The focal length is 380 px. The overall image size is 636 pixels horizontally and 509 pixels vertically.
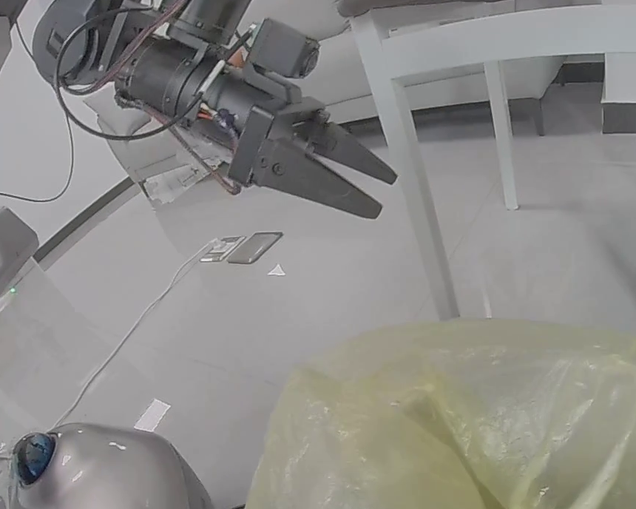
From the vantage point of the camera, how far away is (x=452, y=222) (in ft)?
2.593

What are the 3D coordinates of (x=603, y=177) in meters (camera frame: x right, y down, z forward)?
(0.620, -0.211, 0.724)

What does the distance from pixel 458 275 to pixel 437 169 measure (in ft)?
1.739

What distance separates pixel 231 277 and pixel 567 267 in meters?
0.770

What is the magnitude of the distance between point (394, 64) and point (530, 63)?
828 mm

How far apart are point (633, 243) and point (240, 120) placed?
0.626 meters

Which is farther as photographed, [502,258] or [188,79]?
[502,258]

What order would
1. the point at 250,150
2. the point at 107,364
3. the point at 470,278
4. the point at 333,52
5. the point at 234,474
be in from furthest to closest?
1. the point at 333,52
2. the point at 107,364
3. the point at 470,278
4. the point at 234,474
5. the point at 250,150

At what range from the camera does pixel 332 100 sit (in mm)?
1411

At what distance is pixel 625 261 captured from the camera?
49.0 cm

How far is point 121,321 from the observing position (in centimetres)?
107.9

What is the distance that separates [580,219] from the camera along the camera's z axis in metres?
0.628

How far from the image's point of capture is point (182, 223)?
64.34 inches

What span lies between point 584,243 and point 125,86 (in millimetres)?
662

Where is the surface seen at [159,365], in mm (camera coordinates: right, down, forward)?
(-352, 220, 809)

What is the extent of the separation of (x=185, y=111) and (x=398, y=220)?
2.246ft

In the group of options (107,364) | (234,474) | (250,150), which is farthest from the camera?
(107,364)

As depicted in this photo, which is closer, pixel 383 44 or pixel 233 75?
pixel 233 75

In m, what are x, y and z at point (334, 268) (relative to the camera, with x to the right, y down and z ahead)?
(0.034, 0.029, 0.822)

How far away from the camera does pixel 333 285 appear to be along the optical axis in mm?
768

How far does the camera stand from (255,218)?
130.0cm

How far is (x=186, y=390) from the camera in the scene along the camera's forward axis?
0.688 metres

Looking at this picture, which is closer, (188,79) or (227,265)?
(188,79)
